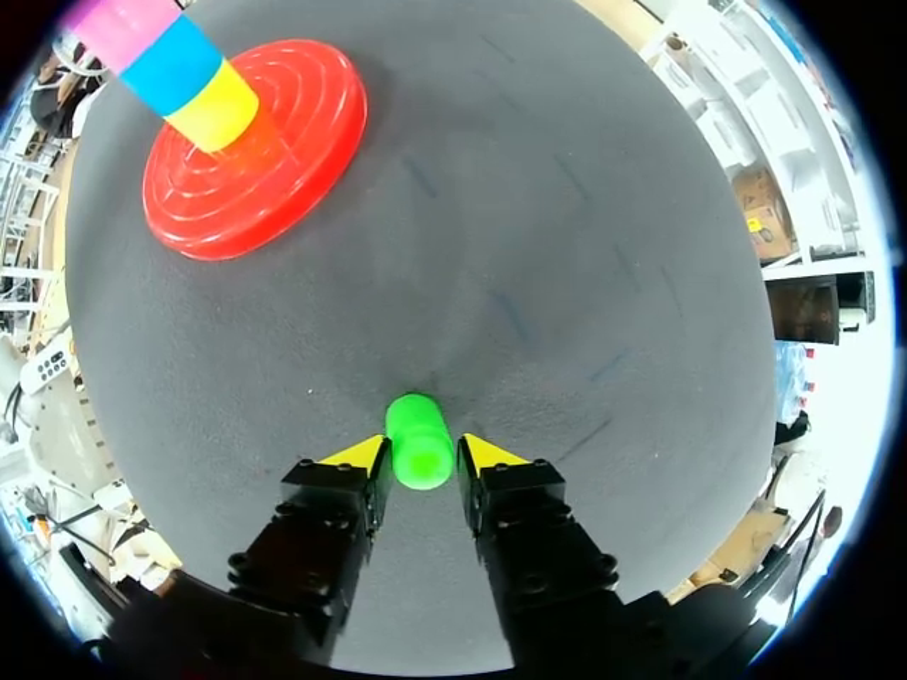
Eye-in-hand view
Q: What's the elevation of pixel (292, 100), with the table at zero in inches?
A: 0.9 inches.
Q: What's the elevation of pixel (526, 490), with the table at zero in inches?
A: 3.4 inches.
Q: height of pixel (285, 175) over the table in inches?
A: 0.9 inches.
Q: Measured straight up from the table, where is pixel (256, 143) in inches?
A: 0.9 inches.
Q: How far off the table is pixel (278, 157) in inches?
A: 0.9 inches.
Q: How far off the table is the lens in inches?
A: 6.0 inches.
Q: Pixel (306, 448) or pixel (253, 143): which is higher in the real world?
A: Pixel (253, 143).
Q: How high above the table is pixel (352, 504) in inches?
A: 3.3 inches.
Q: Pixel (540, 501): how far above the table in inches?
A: 3.4 inches.
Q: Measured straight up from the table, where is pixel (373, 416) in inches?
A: 0.0 inches.
